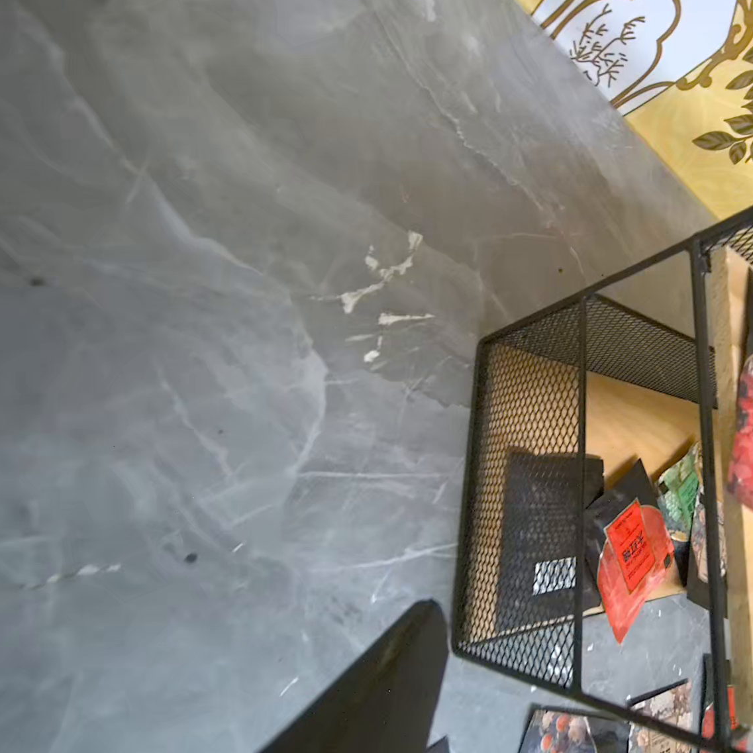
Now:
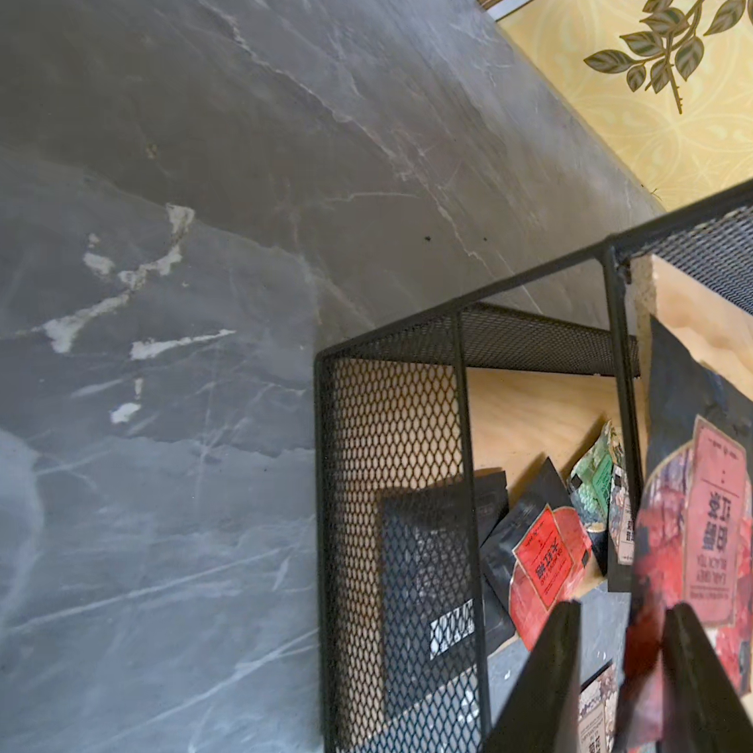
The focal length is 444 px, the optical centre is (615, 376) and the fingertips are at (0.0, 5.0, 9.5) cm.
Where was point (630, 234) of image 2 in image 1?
[710, 230]
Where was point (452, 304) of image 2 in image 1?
[580, 294]
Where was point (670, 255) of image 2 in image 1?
[742, 250]
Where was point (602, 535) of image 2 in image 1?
[684, 545]
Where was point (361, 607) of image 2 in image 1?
[488, 534]
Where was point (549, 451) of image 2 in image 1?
[641, 454]
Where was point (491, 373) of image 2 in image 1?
[601, 379]
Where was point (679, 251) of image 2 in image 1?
[749, 247]
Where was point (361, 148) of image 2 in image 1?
[522, 203]
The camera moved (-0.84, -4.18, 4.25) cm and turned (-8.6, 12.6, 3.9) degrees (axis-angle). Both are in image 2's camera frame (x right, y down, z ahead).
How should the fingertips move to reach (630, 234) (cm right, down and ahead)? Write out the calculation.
In image 1: (710, 230)
Lens distortion: small
Without the rotation = (710, 230) rotated by (8.6, -12.6, -3.9) degrees = (601, 152)
Parallax in y = 152 - 234 = -82 px
Pixels from centre = 152 - 376 = -224 px
Depth = (focal length * move down - pixels from centre * move ahead) / parallax = (444 * (-4.18) - (-224) * 4.25) / (-82) = (-1855.92 - (-952)) / (-82) = -903.92 / (-82) = 11.0 cm
Right of the camera ≈ 0.4 cm
Down from the camera ≈ -3.3 cm
Offset = (right, down, depth) - fingertips = (0.4, -3.3, 11.0) - (0.0, 5.0, 9.5) = (0.4, -8.3, 1.5) cm
Would closing now pinch that exact spot? no
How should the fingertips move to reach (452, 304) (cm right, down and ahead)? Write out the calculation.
In image 1: (580, 294)
Lens distortion: small
Without the rotation = (580, 294) rotated by (8.6, -12.6, -3.9) degrees = (466, 223)
Parallax in y = 223 - 304 = -81 px
Pixels from centre = 223 - 376 = -153 px
Depth = (focal length * move down - pixels from centre * move ahead) / parallax = (444 * (-4.18) - (-153) * 4.25) / (-81) = (-1855.92 - (-650.25)) / (-81) = -1205.67 / (-81) = 14.9 cm
Right of the camera ≈ -5.5 cm
Down from the camera ≈ -2.2 cm
Offset = (right, down, depth) - fingertips = (-5.5, -2.2, 14.9) - (0.0, 5.0, 9.5) = (-5.5, -7.2, 5.4) cm
Would closing now pinch that exact spot? no
